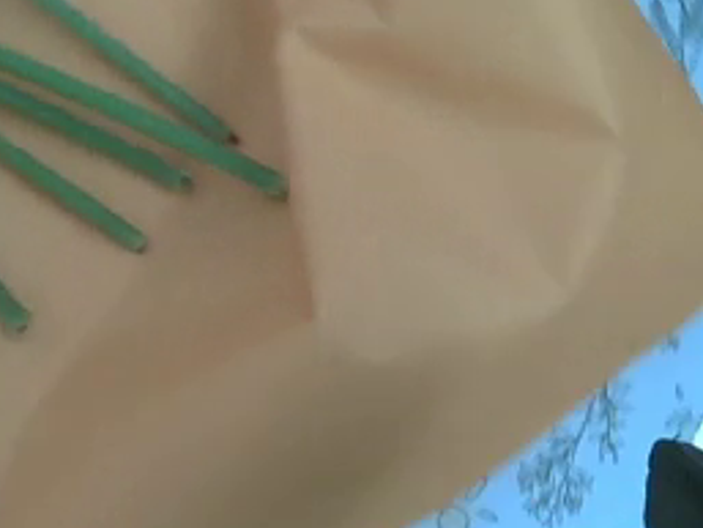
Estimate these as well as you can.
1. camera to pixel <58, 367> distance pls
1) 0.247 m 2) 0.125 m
1) 0.247 m
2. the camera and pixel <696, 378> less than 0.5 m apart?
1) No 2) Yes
2) Yes
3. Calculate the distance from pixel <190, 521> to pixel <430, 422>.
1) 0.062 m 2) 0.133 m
1) 0.062 m
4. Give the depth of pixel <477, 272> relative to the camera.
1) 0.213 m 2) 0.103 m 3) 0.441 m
1) 0.213 m
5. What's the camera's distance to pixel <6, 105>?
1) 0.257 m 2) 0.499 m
1) 0.257 m
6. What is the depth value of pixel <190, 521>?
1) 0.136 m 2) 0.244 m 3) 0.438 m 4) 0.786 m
2) 0.244 m
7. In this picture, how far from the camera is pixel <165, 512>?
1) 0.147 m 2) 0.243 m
2) 0.243 m
